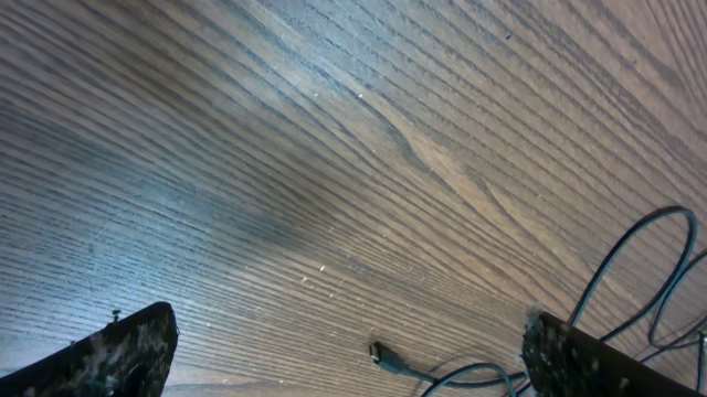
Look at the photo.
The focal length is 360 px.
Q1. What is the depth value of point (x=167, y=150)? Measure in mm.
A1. 137 millimeters.

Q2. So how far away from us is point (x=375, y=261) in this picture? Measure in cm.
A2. Approximately 19.5 centimeters.

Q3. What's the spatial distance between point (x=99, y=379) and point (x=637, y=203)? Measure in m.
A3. It comes to 0.320 meters.

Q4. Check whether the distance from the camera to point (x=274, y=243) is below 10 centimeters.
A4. no

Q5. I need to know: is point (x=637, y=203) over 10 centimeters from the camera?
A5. yes

